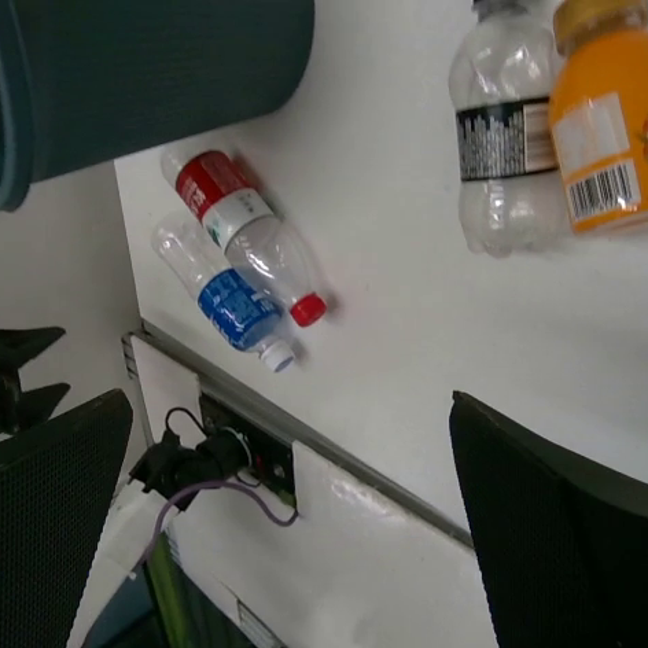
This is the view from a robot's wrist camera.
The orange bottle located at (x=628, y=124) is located 20.7cm from the end effector's fingertips.
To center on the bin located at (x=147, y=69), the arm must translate left.
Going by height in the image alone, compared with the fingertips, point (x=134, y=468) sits lower.
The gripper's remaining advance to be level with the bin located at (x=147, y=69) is 25.2cm.
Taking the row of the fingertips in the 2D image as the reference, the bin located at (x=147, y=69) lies above it.
